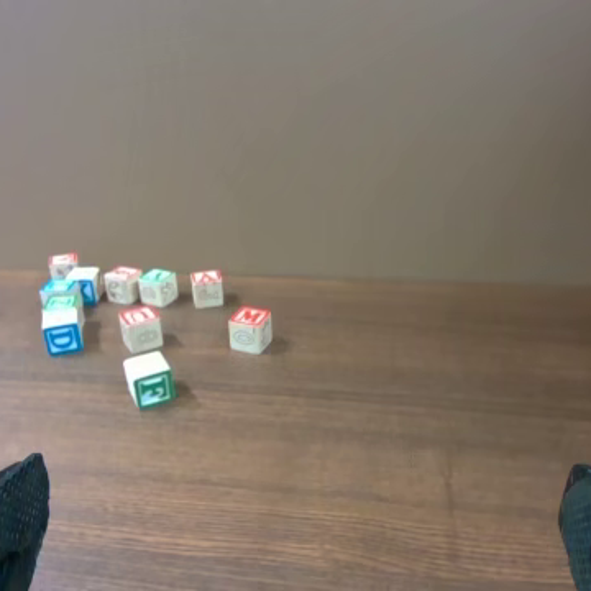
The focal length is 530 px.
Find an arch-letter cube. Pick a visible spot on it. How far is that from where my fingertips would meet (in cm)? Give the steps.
Where the fingertips would meet: at (303, 489), depth ≈ 9.5 cm
Arch-letter cube: at (250, 320), depth ≈ 48.2 cm
Ahead = object depth − fingertip depth = 48.2 − 9.5 = 38.7 cm
Right of the fingertips ≈ -4.9 cm
Down from the fingertips ≈ -1.0 cm
Total distance = √(ahead² + right² + down²) = √(38.7² + (-4.9)² + (-1.0)²) = 39.0 cm
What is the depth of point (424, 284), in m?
0.62
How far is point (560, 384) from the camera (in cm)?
44.0
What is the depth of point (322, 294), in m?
0.60
